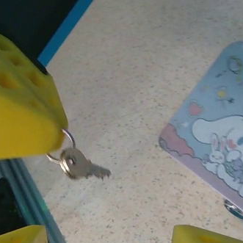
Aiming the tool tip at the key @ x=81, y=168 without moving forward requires 11 millimetres to the left and 4 millimetres up.
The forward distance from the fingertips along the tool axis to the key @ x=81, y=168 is 35 millimetres.
